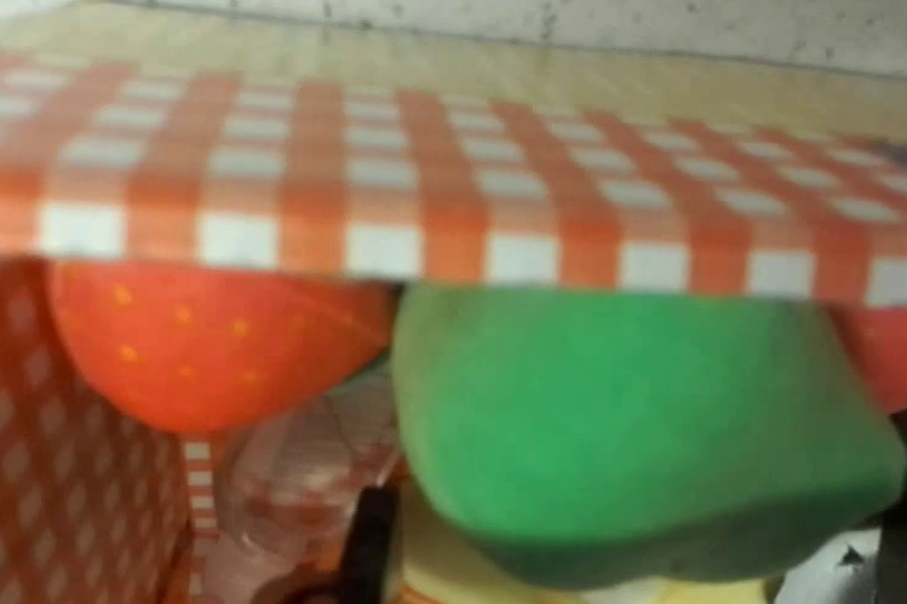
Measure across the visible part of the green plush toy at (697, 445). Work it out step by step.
Physical size ≈ 7.5 cm
Edge pixels: (401, 433), (905, 454)
Size in pixels = √((905 - 401)² + (454 - 433)²) = 504 px
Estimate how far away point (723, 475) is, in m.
0.12
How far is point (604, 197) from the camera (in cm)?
7.2
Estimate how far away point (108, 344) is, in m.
0.13
